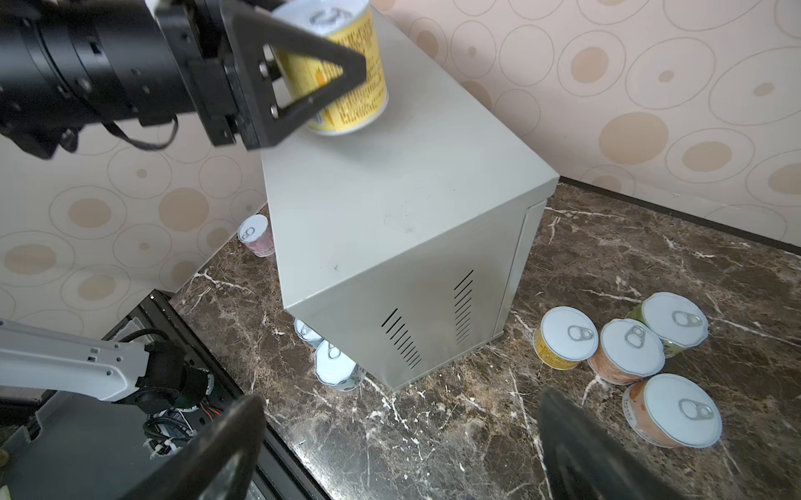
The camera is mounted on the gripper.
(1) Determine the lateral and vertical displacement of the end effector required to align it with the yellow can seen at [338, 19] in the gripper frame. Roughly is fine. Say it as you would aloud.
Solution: thirty-six millimetres to the left, one hundred twenty-eight millimetres up
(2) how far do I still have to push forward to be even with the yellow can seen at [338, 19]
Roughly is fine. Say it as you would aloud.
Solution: one hundred fifty-seven millimetres
